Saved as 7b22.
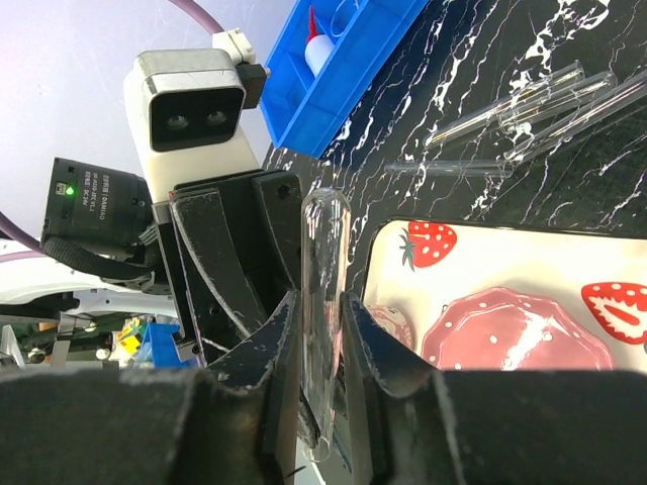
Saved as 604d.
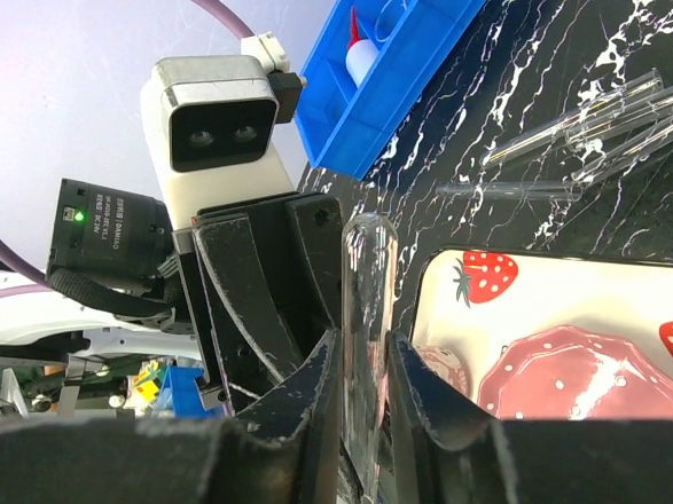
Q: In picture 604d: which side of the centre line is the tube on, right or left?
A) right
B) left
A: A) right
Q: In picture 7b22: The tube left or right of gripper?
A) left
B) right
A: B) right
